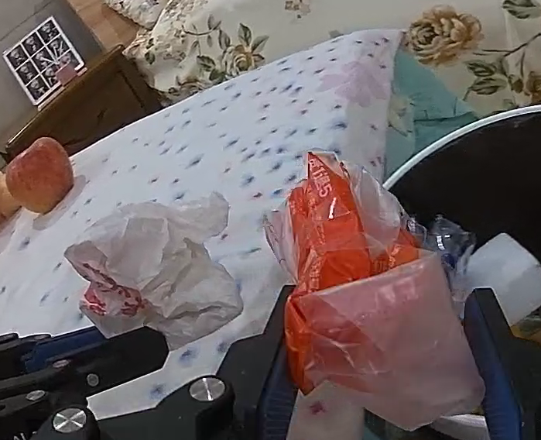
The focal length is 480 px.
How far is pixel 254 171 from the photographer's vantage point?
0.34m

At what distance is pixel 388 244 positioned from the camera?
0.12 m

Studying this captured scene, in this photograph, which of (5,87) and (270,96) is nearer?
(270,96)

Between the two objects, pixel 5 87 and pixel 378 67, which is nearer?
pixel 378 67

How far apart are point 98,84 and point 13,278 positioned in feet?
3.89

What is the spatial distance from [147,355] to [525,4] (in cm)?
76.6

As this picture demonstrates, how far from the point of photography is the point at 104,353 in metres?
0.17

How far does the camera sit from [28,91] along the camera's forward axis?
153.4 centimetres

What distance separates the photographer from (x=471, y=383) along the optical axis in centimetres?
10.0

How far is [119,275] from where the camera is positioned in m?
0.17

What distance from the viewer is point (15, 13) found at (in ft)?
5.17

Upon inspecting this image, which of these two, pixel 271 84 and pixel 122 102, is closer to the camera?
pixel 271 84

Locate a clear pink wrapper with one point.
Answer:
[374, 312]

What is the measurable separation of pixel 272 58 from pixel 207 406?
114.1 cm

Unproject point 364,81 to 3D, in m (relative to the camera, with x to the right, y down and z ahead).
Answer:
(0.076, -0.115, 0.379)

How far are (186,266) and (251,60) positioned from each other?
1114 mm

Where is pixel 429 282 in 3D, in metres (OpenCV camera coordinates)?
(0.034, 0.014, 0.099)

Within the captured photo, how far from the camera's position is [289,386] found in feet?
0.32
